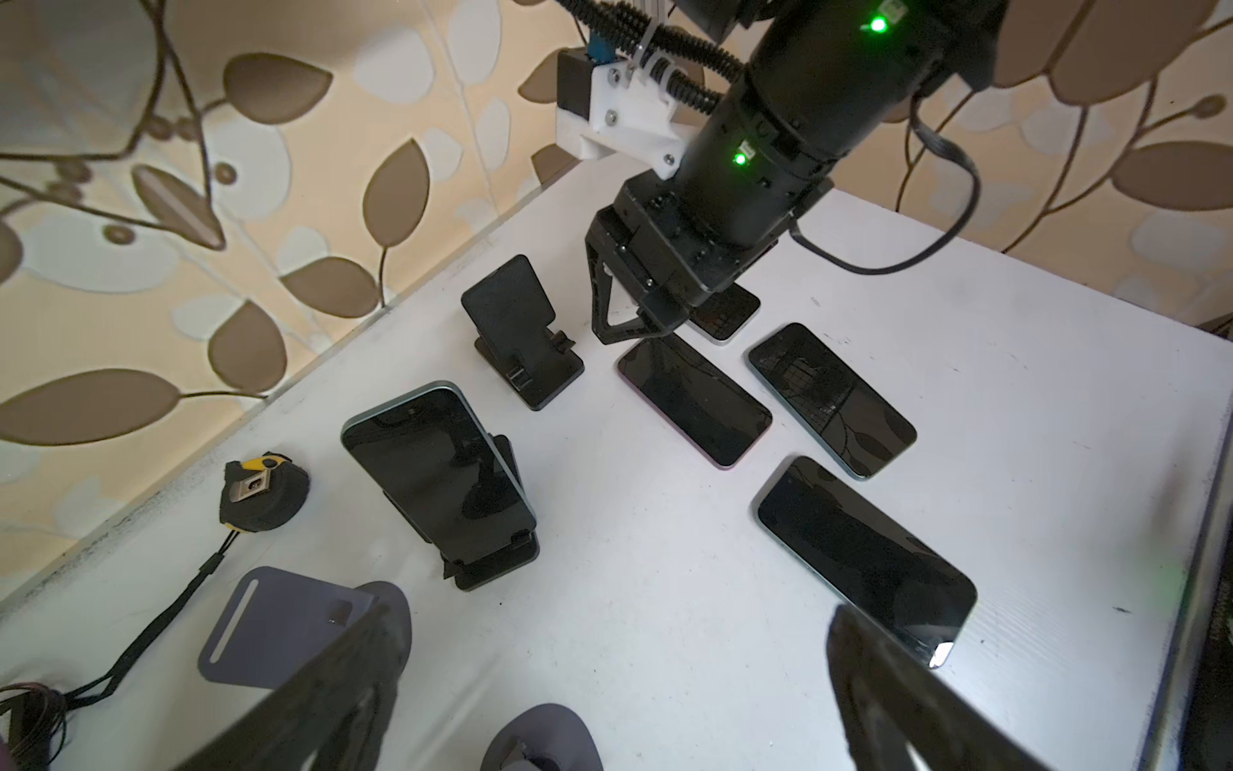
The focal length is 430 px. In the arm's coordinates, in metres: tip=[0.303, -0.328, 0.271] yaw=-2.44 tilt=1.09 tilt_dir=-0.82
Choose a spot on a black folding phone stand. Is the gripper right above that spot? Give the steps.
Black folding phone stand: pixel (507, 306)
Spot straight below the gripper: (648, 688)
Error right in the image ≈ -0.105 m
Error up in the image ≈ 0.262 m
Image right, in the arm's axes = (cos(yaw), sin(yaw)) = (cos(-2.44), sin(-2.44)) = (-0.764, -0.645)
Image up, in the arm's axes = (-sin(yaw), cos(yaw)) = (0.645, -0.764)
Move = error right × image right + error up × image up = -0.105 × (-0.764, -0.645) + 0.262 × (0.645, -0.764) = (0.249, -0.132) m
Target = tip + move = (0.303, -0.328) + (0.249, -0.132) = (0.552, -0.460) m
Length of the move = √(0.249² + (-0.132)²) = 0.282 m
Lined up (within 0.02 m)? 0.282 ≥ 0.02, so no
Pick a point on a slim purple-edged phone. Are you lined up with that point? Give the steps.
Slim purple-edged phone: pixel (682, 383)
Spot straight below the gripper: (648, 688)
Error right in the image ≈ 0.048 m
Error up in the image ≈ 0.228 m
Image right, in the arm's axes = (cos(yaw), sin(yaw)) = (cos(-2.44), sin(-2.44)) = (-0.764, -0.645)
Image up, in the arm's axes = (-sin(yaw), cos(yaw)) = (0.645, -0.764)
Move = error right × image right + error up × image up = 0.048 × (-0.764, -0.645) + 0.228 × (0.645, -0.764) = (0.110, -0.205) m
Target = tip + move = (0.303, -0.328) + (0.110, -0.205) = (0.413, -0.533) m
Length of the move = √(0.110² + (-0.205)²) = 0.233 m
Lined up (within 0.02 m)? 0.233 ≥ 0.02, so no
